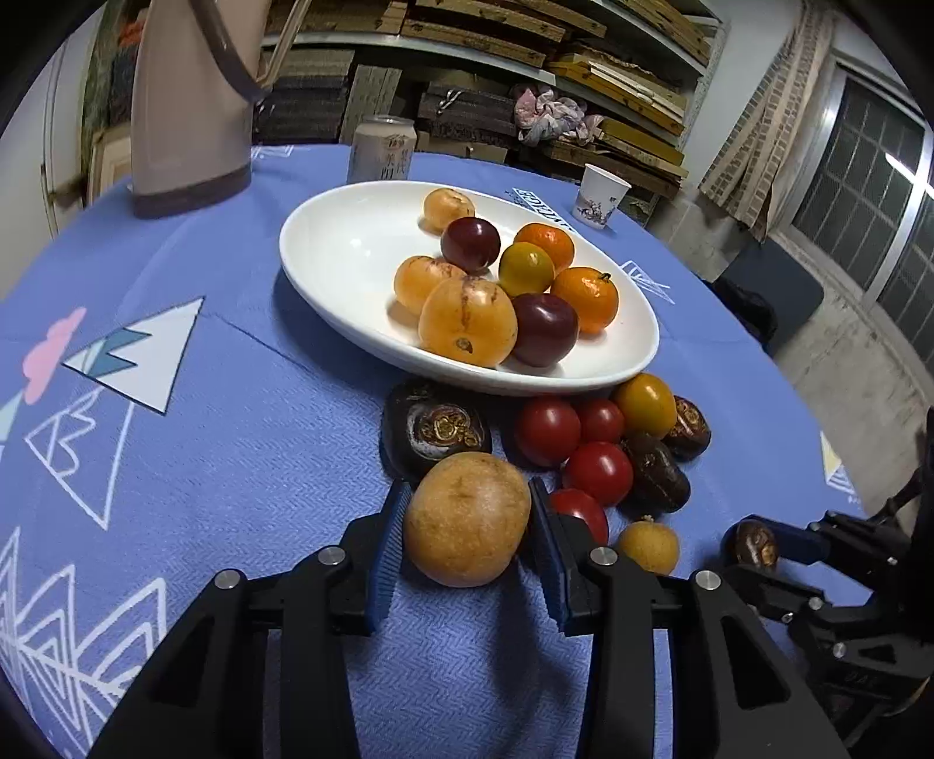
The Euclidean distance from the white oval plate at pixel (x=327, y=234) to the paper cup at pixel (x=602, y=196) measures fifteen inches.
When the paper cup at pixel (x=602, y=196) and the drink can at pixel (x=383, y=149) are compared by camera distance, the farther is the paper cup.
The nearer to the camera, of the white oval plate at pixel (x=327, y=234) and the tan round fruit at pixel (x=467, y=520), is the tan round fruit.
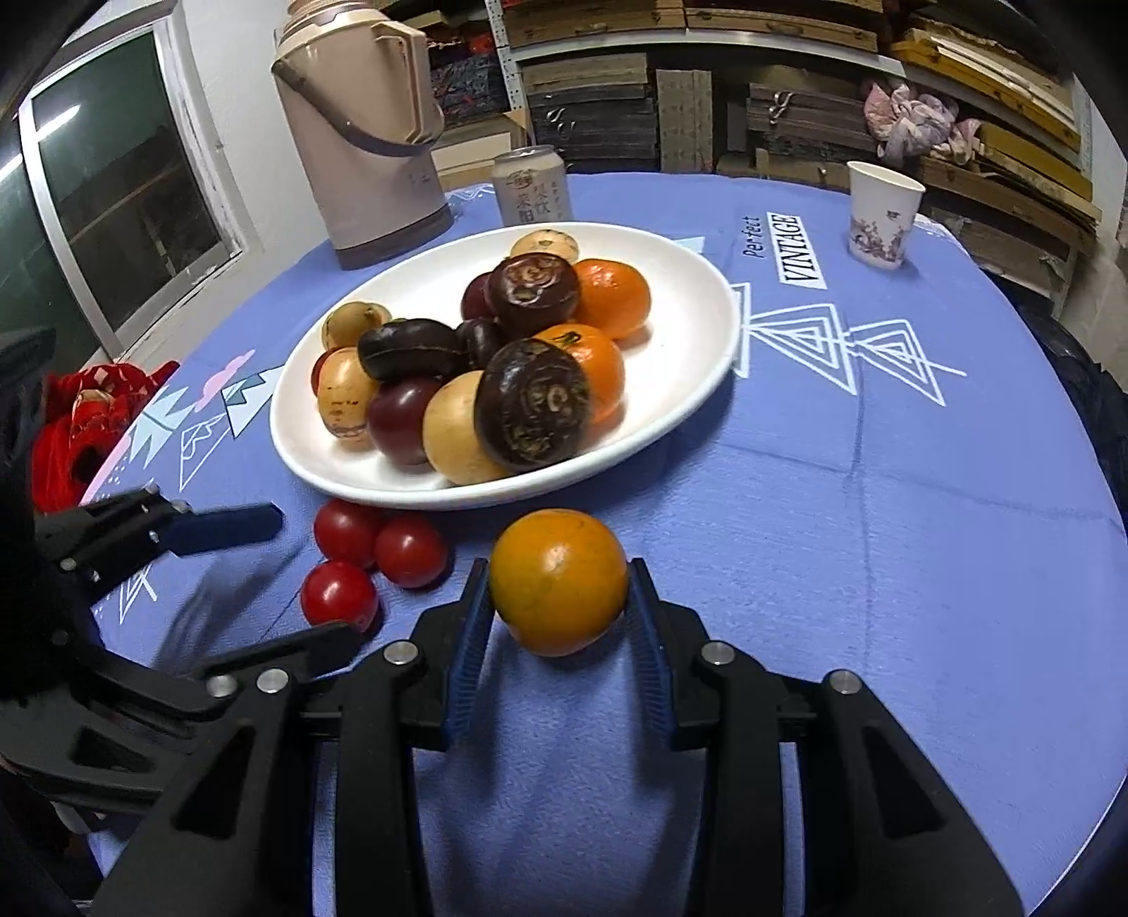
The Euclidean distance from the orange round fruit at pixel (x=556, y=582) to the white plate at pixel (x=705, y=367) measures five inches.
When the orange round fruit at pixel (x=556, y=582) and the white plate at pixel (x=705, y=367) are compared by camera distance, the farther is the white plate.
